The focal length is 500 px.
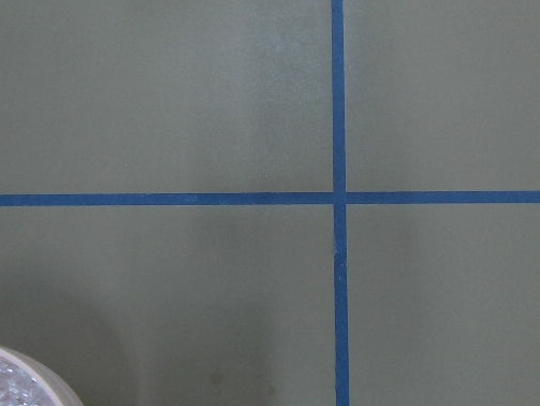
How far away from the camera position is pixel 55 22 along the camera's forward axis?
454 millimetres

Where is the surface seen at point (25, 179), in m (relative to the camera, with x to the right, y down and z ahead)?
(-0.208, -0.020, 0.421)

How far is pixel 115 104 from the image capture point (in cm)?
43.2

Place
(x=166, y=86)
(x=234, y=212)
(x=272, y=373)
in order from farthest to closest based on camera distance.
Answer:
1. (x=166, y=86)
2. (x=234, y=212)
3. (x=272, y=373)

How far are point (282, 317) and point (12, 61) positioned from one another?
0.329 meters

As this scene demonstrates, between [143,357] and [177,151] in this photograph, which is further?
[177,151]

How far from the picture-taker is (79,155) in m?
0.424

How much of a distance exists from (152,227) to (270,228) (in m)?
0.096

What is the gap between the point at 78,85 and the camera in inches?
17.24

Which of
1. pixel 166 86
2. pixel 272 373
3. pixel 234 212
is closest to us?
pixel 272 373

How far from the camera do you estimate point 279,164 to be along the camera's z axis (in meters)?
0.412

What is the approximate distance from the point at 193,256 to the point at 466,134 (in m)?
0.243

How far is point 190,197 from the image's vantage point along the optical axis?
1.345 feet

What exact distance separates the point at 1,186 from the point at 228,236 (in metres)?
0.200

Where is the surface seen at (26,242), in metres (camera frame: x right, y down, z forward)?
(-0.202, 0.033, 0.409)

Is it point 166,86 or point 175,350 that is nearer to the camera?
point 175,350

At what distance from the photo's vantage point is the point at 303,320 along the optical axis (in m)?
0.383

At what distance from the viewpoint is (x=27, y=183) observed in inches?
16.56

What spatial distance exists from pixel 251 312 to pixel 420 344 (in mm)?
131

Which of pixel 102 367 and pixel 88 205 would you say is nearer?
pixel 102 367

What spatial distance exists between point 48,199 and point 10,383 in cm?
14.9

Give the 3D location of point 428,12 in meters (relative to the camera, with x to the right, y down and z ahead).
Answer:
(0.137, -0.164, 0.435)

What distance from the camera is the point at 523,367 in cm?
36.6
